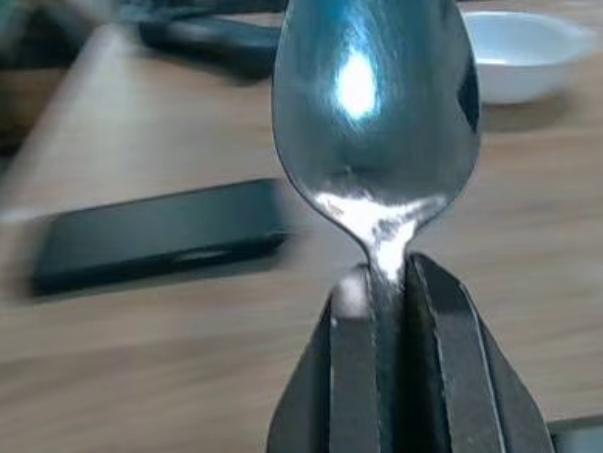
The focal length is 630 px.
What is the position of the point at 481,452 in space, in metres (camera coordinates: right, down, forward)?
(0.019, 0.024, 0.066)

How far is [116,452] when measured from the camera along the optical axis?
0.252 m

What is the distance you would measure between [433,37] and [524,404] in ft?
0.238

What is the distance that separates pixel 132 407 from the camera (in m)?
0.269

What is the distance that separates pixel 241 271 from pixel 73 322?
0.279 ft

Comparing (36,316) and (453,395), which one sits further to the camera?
(36,316)

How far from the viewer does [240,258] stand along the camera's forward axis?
0.342m

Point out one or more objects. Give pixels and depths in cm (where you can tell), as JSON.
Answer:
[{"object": "metal spoon", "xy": [374, 90], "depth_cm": 11.7}, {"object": "black phone", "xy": [153, 232]}]

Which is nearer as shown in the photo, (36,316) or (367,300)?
(367,300)

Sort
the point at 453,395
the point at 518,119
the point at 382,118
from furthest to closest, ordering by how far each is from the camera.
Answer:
the point at 518,119 → the point at 382,118 → the point at 453,395

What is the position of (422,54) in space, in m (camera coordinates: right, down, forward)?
(0.023, -0.033, 0.118)

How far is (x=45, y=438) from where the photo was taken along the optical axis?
10.24 inches

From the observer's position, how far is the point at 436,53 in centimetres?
11.9

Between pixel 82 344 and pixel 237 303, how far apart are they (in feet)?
0.239

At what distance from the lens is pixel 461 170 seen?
119 millimetres

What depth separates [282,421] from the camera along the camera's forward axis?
76mm

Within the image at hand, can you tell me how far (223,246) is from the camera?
1.113 feet

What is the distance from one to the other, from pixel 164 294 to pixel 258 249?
0.054 m
